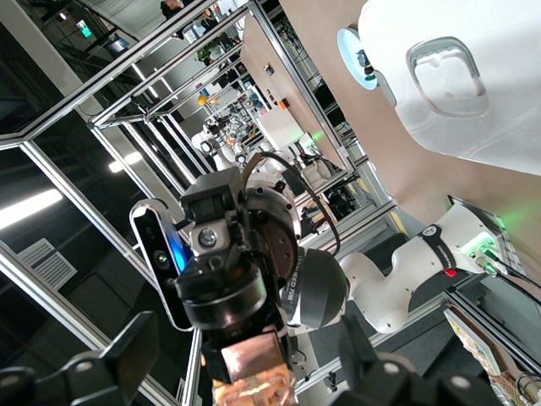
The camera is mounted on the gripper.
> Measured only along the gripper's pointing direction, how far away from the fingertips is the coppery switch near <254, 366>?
90 mm.
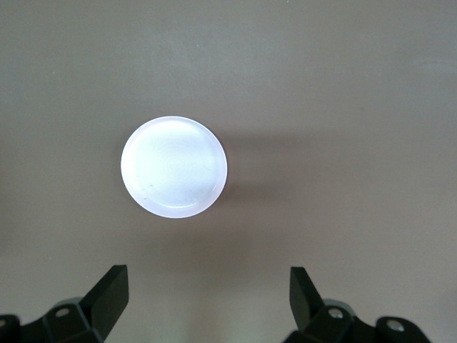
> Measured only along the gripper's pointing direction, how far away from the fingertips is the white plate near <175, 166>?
343 mm.
